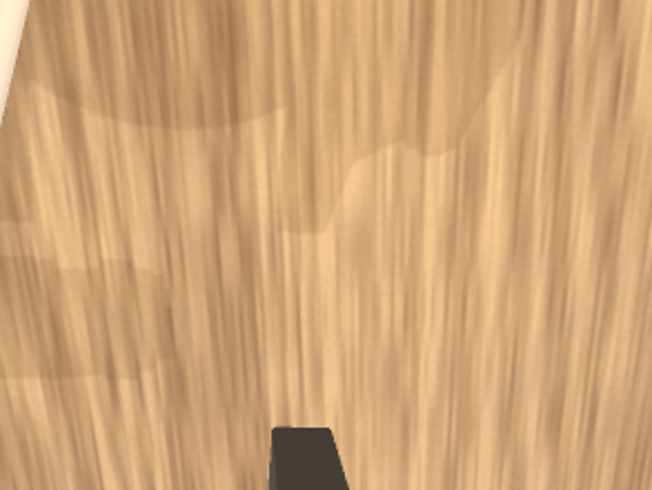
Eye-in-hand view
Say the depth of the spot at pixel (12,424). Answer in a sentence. In camera coordinates, the spot at pixel (12,424) has a depth of 16.7 centimeters.
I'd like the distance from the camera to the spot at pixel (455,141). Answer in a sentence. The spot at pixel (455,141) lies at roughly 15.0 centimeters from the camera.
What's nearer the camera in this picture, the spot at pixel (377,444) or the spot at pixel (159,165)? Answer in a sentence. Comparing the spot at pixel (377,444) with the spot at pixel (159,165), the nearer to the camera is the spot at pixel (159,165).
